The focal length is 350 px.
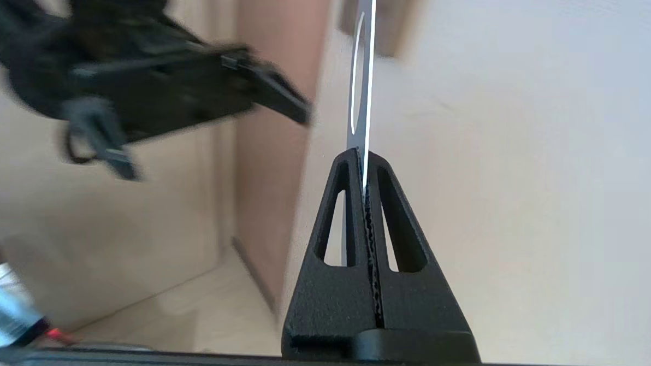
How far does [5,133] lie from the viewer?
0.54m

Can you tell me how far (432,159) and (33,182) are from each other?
0.66m

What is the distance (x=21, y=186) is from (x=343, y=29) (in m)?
0.60

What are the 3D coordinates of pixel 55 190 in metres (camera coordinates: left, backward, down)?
(0.491, -0.634, 0.014)

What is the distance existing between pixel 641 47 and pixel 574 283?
0.17m

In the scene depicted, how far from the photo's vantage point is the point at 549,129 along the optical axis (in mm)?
246

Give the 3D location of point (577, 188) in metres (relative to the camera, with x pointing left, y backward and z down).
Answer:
(-0.177, -0.243, 0.004)

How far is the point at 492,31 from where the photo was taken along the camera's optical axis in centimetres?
25.9

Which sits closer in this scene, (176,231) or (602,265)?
(602,265)

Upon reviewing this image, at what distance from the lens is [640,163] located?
0.689ft

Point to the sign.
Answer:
(362, 76)

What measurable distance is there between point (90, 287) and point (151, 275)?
13.3 centimetres

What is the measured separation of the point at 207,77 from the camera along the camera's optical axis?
0.774 ft

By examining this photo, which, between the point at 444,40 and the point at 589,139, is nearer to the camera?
the point at 589,139

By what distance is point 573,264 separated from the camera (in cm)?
26.2

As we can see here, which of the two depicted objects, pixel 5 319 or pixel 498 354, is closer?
pixel 498 354

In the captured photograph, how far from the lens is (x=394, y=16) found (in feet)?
1.00

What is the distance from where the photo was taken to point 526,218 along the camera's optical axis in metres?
0.28
